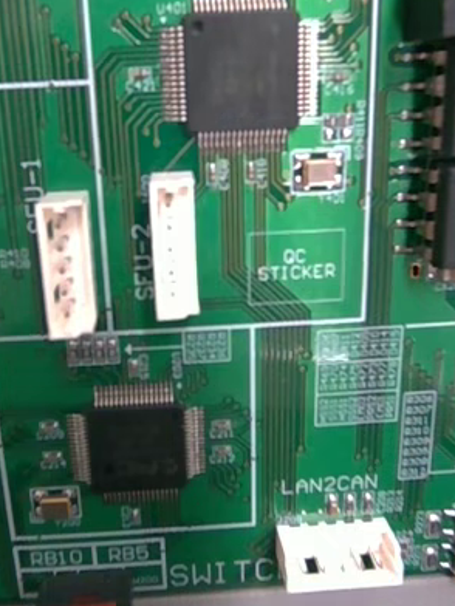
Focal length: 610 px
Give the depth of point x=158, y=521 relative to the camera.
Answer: 7 cm
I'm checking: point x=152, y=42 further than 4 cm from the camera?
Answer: yes
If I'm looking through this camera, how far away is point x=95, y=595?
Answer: 7 cm
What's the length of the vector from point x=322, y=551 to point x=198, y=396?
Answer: 2 cm
